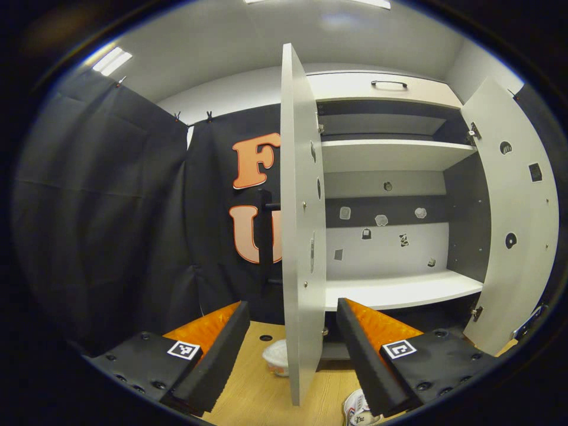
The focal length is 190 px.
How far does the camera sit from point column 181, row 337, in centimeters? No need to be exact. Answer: 8
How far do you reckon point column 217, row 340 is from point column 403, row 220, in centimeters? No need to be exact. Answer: 78
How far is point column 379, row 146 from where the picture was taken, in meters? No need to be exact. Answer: 0.45
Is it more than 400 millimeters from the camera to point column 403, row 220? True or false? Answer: True
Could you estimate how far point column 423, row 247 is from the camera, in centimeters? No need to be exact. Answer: 62
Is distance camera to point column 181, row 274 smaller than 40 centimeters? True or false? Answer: False
